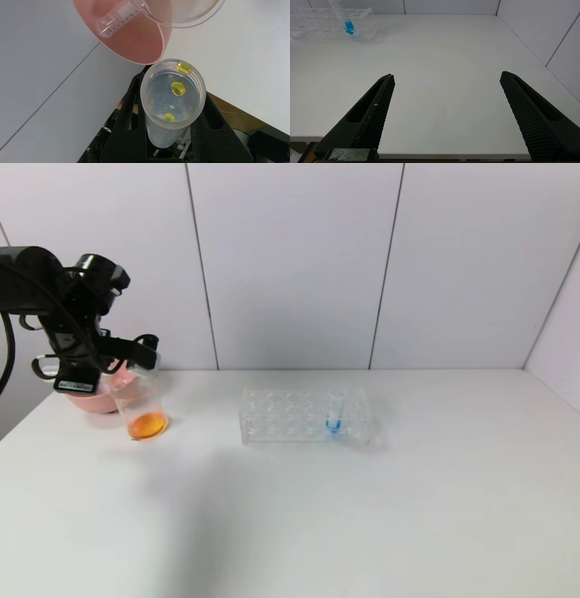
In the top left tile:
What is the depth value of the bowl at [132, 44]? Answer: 0.291 m.
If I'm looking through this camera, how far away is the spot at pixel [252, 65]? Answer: 0.250 m.
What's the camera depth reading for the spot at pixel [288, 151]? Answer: 1.996 m.
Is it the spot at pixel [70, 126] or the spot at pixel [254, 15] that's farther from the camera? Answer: The spot at pixel [70, 126].
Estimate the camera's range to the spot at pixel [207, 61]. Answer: 0.301 m.
